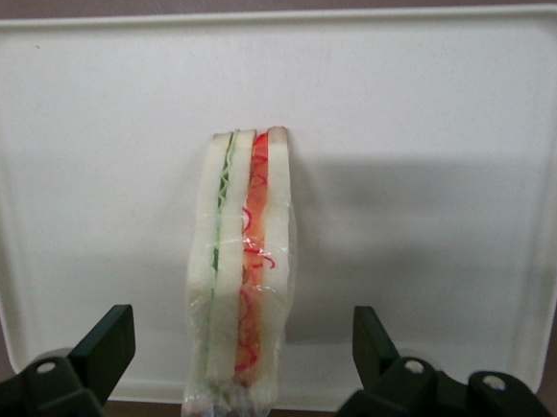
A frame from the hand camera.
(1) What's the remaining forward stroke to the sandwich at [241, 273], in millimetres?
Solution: 13
